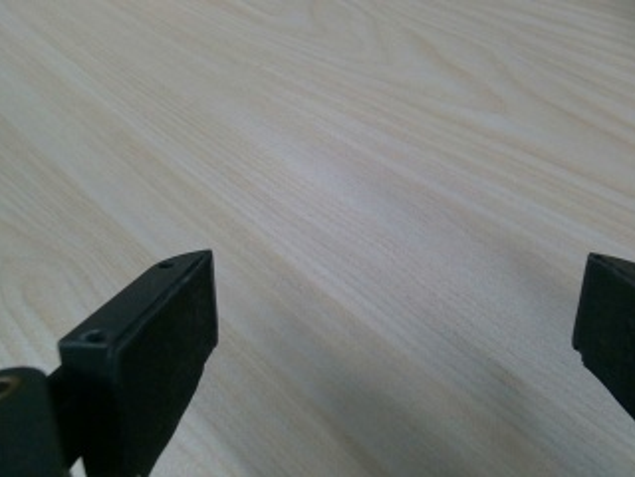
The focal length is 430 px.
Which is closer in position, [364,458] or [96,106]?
[364,458]

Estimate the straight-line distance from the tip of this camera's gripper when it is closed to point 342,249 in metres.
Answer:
0.039

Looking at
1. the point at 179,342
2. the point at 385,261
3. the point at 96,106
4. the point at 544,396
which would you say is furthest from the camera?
the point at 96,106

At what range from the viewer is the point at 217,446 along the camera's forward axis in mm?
124

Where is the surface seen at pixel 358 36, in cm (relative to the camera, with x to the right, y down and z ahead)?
(1.9, -9.5, 20.2)

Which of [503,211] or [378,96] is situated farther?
[378,96]

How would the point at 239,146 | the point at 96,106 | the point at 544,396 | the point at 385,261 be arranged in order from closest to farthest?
the point at 544,396 < the point at 385,261 < the point at 239,146 < the point at 96,106

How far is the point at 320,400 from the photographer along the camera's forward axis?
0.126 m

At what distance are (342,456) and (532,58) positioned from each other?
174mm

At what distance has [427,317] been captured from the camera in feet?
0.434

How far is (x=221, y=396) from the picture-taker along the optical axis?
0.131m

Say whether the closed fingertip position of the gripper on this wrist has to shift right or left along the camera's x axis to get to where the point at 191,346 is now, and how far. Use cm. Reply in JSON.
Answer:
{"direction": "left", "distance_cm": 4.2}

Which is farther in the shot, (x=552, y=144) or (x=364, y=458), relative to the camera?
(x=552, y=144)

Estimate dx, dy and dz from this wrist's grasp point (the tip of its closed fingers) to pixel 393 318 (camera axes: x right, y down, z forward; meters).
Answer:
(0.006, 0.019, 0.023)

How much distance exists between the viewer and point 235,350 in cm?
13.7

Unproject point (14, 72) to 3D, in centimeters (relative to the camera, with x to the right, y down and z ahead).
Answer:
(-15.0, -8.2, 22.6)

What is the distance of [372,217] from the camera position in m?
0.153

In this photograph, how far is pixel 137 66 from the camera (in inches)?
8.44

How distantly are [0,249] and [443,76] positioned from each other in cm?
18.8

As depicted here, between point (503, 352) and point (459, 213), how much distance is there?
50 mm

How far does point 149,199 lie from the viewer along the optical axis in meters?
0.172

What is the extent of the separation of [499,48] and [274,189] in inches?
4.68

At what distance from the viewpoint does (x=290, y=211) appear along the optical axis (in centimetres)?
16.0

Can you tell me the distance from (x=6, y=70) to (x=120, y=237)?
132 millimetres

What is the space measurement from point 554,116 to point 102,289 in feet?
0.592

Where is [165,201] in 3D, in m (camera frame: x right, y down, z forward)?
(-0.058, -0.014, 0.171)

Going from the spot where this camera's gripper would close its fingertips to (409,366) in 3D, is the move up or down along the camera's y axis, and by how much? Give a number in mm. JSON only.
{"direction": "down", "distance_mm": 32}
